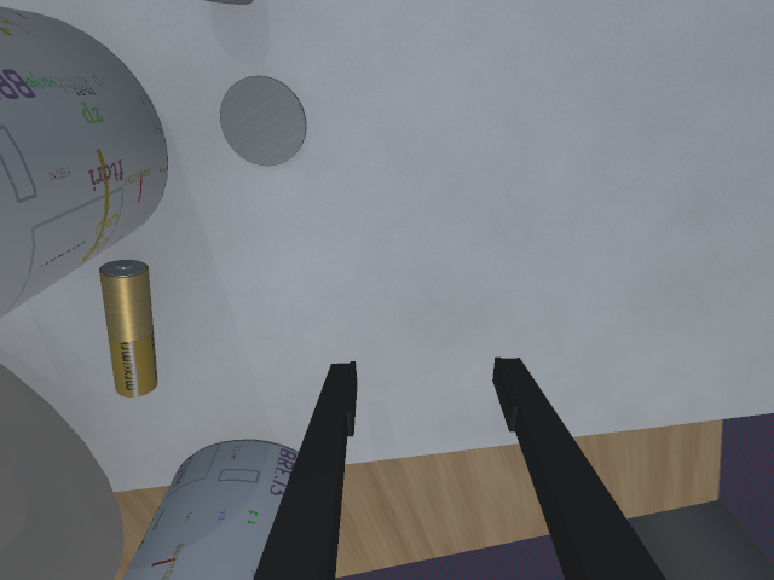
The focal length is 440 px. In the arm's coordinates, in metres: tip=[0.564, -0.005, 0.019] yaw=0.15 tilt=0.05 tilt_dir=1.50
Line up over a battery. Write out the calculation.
Battery: pixel (130, 326)
Going straight down, the gripper lands at: (416, 315)
Error right in the picture ≈ -0.099 m
Error up in the picture ≈ 0.008 m (measured parallel to the ground, though from here the point appears below the landing spot)
Picture right, in the arm's axes = (cos(yaw), sin(yaw)) = (cos(0.15), sin(0.15)) = (0.989, 0.149)
Picture up, in the arm's axes = (-sin(yaw), cos(yaw)) = (-0.149, 0.989)
Move = error right × picture right + error up × picture up = -0.099 × (0.989, 0.149) + 0.008 × (-0.149, 0.989) = (-0.099, -0.007) m
New position = tip + move = (0.564, -0.005) + (-0.099, -0.007) = (0.465, -0.012) m
Distance to move = √((-0.099)² + (-0.007)²) = 0.099 m
Lined up already (within 0.02 m)? 0.099 ≥ 0.02, so no
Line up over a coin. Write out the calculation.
Coin: pixel (263, 120)
Going straight down, the gripper lands at: (416, 315)
Error right in the picture ≈ -0.046 m
Error up in the picture ≈ 0.071 m
Picture right, in the arm's axes = (cos(yaw), sin(yaw)) = (cos(0.15), sin(0.15)) = (0.989, 0.149)
Picture up, in the arm's axes = (-sin(yaw), cos(yaw)) = (-0.149, 0.989)
Move = error right × picture right + error up × picture up = -0.046 × (0.989, 0.149) + 0.071 × (-0.149, 0.989) = (-0.056, 0.063) m
New position = tip + move = (0.564, -0.005) + (-0.056, 0.063) = (0.508, 0.058) m
Distance to move = √((-0.056)² + 0.063²) = 0.084 m
Lined up already (within 0.02 m)? 0.084 ≥ 0.02, so no
